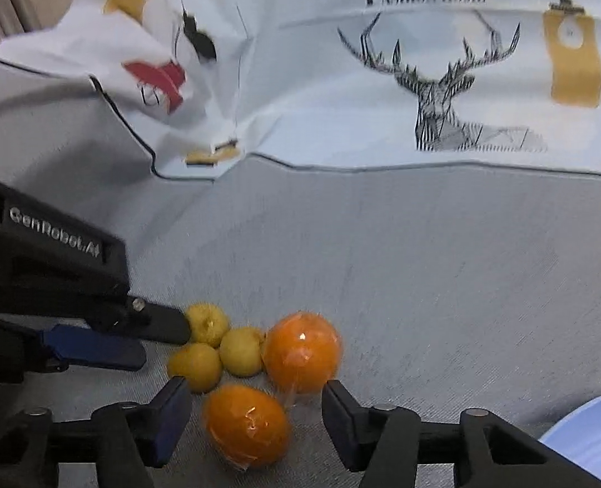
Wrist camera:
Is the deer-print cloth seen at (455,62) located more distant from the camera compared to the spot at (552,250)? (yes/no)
yes

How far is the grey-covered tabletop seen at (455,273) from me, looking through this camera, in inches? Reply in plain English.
The z-distance from the camera to the grey-covered tabletop seen at (455,273) is 9 in.

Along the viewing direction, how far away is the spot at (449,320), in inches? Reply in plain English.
The spot at (449,320) lies at roughly 9 in from the camera.

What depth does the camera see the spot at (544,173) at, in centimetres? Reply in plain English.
The range from the camera to the spot at (544,173) is 30 cm.

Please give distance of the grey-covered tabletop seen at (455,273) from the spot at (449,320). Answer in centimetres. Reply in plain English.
The segment joining the grey-covered tabletop seen at (455,273) and the spot at (449,320) has a length of 4 cm.

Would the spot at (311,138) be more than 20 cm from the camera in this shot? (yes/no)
yes

